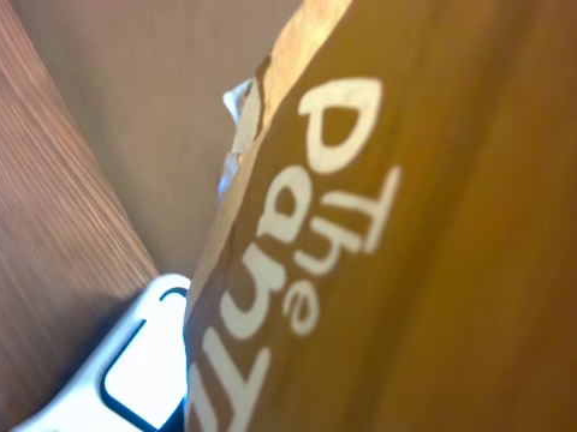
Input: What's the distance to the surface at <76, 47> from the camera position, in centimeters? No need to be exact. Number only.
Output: 37
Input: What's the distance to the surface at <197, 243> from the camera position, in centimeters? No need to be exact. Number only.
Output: 35
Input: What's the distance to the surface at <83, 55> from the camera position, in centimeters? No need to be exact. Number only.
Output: 37
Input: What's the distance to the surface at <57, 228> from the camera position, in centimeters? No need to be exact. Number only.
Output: 30
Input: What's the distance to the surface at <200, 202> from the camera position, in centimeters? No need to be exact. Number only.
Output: 34
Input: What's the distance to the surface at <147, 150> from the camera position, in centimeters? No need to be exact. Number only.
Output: 36
